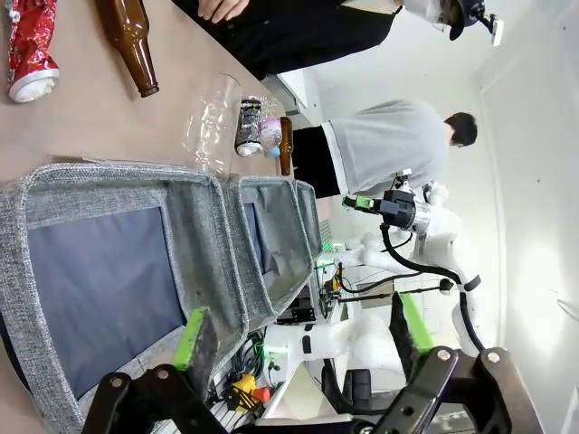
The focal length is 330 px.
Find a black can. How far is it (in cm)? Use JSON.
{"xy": [250, 127], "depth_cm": 68.2}
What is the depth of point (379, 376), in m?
2.822
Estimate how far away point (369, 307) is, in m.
2.952
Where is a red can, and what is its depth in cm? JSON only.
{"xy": [30, 46], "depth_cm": 17.4}
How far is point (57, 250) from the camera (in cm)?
23.5
